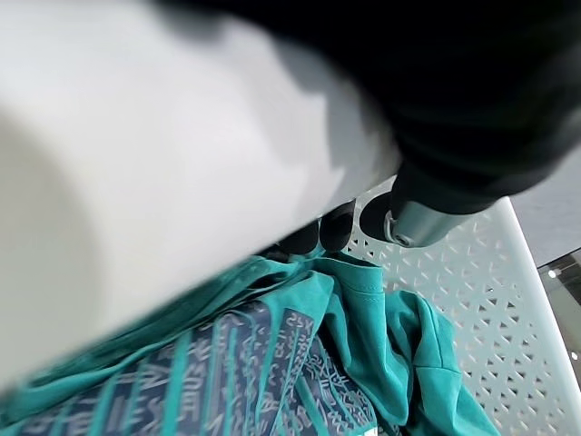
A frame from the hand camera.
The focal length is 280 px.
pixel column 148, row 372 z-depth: 10 cm
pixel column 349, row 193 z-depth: 8 cm
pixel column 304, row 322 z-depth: 15 cm
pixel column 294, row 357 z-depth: 14 cm
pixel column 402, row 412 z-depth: 17 cm
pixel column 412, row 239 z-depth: 10 cm
